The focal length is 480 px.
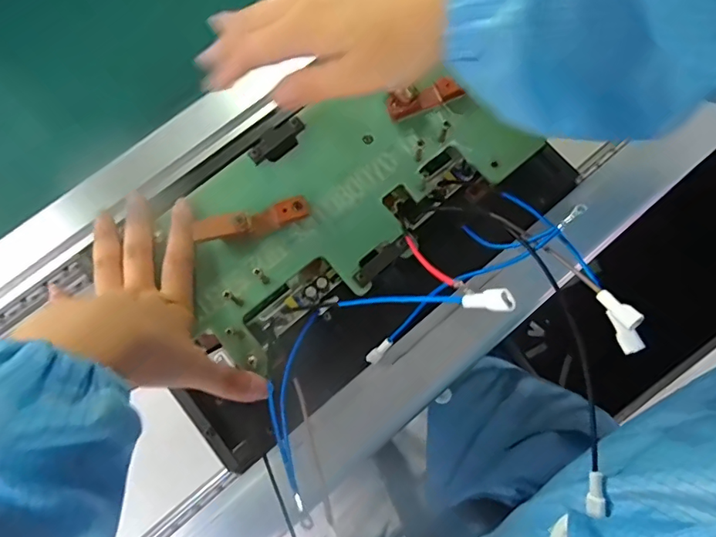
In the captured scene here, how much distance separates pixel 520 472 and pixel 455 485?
61 millimetres

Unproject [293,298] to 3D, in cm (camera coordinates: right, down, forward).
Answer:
(-4.7, 2.2, 35.3)

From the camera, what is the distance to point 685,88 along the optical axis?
0.791ft

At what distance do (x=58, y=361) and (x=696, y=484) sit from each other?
268mm

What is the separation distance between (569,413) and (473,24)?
1.315 ft

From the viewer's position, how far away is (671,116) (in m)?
0.26

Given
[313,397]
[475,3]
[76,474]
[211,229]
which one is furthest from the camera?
[313,397]

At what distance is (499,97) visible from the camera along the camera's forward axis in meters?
0.25

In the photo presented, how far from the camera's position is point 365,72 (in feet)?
0.86

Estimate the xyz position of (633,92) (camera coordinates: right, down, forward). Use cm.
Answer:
(14.4, -9.2, 25.1)

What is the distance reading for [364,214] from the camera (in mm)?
331

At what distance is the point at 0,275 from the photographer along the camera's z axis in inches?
23.85

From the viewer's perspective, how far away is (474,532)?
408mm

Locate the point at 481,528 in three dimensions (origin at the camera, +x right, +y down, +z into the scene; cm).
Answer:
(10.5, 22.1, 40.8)

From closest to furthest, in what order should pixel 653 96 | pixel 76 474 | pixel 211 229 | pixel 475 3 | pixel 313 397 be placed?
pixel 76 474 → pixel 475 3 → pixel 653 96 → pixel 211 229 → pixel 313 397

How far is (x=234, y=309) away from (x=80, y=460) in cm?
14.6

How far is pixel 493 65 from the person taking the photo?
0.754 ft

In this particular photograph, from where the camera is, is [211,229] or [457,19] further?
[211,229]

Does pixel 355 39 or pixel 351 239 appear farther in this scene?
pixel 351 239

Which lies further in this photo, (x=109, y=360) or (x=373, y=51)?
(x=373, y=51)

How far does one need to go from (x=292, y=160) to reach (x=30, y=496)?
271 mm

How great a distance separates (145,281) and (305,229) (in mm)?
109

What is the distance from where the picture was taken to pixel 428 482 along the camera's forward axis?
1.530 ft
